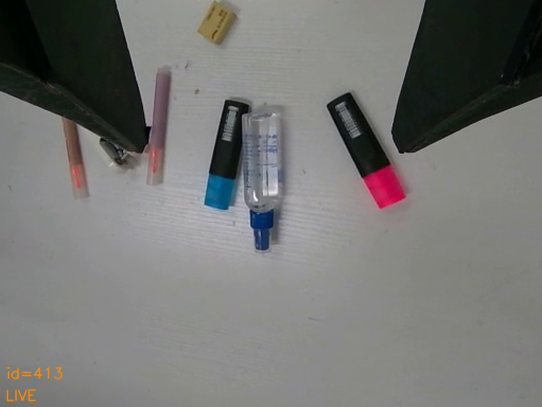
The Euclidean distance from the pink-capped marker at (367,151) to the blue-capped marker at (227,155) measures 5.1 in.
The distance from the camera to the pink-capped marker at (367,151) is 14.2 in.
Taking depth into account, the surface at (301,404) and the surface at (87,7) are 17.2 in apart.
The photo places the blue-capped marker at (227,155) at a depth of 15.5 in.
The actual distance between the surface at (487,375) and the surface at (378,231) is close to 6.5 in.
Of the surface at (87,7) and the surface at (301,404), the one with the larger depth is the surface at (301,404).
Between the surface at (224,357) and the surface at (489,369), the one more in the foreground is the surface at (489,369).
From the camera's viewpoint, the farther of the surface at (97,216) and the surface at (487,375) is the surface at (97,216).
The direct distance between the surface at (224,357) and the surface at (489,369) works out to 10.2 in.
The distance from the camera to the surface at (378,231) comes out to 15.2 in.
